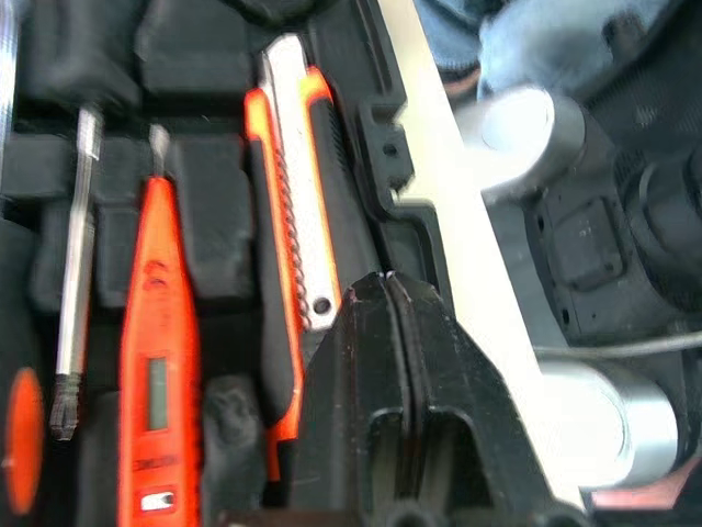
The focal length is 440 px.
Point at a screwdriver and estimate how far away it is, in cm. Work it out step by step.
Location: (159, 379)
Opposite edges: (124, 326), (196, 326)
Span in pixels = 196 - 124 = 72 px
Actual span ≈ 1.7 cm
Depth = focal length * actual span / span in pixels = 440 * 1.7 / 72 = 10.4 cm
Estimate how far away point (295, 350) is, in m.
0.113
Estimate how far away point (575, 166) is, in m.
0.331
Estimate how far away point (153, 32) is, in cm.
13.7
